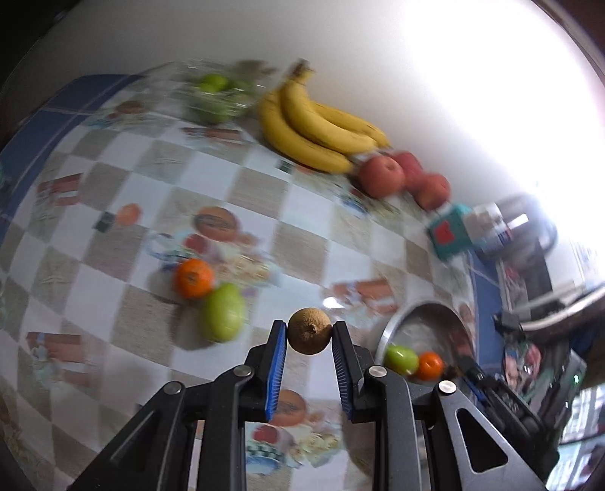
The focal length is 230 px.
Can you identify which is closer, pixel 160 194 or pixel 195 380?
pixel 195 380

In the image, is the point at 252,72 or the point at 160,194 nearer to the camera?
the point at 160,194

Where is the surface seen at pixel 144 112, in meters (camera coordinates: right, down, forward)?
(-0.260, -0.247, 0.243)

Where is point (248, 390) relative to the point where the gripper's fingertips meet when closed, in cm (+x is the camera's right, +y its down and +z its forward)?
(-2.0, 0.8, -6.0)

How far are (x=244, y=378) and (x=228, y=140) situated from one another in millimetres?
320

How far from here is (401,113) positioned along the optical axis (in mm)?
342

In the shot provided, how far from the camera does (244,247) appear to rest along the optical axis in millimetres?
242

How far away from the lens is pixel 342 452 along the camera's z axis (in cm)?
19.8

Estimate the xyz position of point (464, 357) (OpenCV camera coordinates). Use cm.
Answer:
(18.1, 10.5, 20.6)

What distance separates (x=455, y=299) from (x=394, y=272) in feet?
0.552

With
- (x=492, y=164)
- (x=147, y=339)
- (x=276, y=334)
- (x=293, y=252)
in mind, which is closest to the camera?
(x=276, y=334)

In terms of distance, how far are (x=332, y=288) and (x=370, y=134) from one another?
259mm

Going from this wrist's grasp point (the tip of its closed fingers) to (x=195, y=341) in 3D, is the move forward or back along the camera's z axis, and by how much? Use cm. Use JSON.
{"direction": "forward", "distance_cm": 5.9}

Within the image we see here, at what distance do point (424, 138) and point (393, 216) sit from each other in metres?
0.199

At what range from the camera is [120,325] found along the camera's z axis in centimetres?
16.1

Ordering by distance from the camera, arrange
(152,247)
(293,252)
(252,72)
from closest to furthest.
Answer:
1. (152,247)
2. (293,252)
3. (252,72)

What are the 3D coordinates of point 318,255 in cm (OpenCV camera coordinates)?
(1.4, -1.3, 27.6)

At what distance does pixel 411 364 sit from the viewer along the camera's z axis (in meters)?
0.238

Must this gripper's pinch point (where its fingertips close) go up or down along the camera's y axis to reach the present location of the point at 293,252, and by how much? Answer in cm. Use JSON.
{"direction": "up", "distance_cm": 5.1}

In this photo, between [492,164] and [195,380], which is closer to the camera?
[195,380]

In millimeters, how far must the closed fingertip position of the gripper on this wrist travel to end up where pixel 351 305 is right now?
151

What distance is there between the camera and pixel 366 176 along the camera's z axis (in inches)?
13.00

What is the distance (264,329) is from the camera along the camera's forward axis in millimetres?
221

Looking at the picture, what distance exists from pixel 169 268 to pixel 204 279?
0.050 meters

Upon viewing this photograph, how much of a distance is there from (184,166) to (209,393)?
273 millimetres

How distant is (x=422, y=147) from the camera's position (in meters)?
0.392

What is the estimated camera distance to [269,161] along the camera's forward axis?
297 mm
